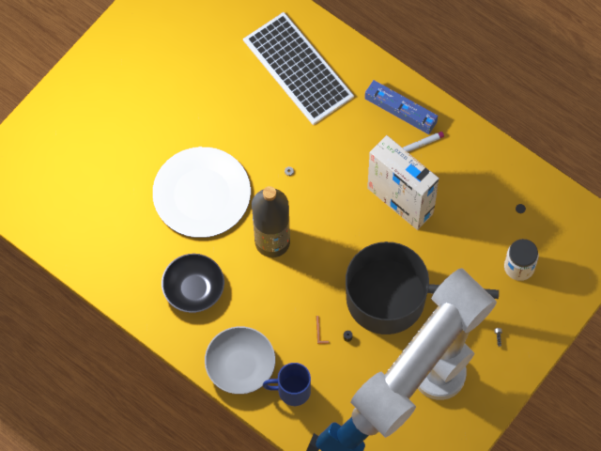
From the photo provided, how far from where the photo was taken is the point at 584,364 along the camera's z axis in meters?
5.369

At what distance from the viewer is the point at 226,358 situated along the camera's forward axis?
448.9 centimetres

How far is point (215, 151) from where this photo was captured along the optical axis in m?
4.677

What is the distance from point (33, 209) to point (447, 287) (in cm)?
117.8

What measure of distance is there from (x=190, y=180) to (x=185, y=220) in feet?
0.356

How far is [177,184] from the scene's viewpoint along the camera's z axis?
4660 millimetres

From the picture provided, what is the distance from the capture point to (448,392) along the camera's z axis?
14.504 ft

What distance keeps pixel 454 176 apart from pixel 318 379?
2.067 feet

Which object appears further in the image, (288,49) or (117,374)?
(117,374)

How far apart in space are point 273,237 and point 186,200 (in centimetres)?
29.9

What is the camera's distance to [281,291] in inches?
179.37

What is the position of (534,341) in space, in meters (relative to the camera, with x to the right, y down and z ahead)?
(0.566, 0.280, 4.503)

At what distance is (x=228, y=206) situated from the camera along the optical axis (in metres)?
4.635

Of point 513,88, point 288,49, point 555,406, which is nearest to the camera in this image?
point 288,49

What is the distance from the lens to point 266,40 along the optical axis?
4793mm

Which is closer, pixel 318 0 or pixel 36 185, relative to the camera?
pixel 36 185

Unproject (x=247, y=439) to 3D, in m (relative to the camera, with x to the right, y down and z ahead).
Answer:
(-0.151, 0.607, 5.295)
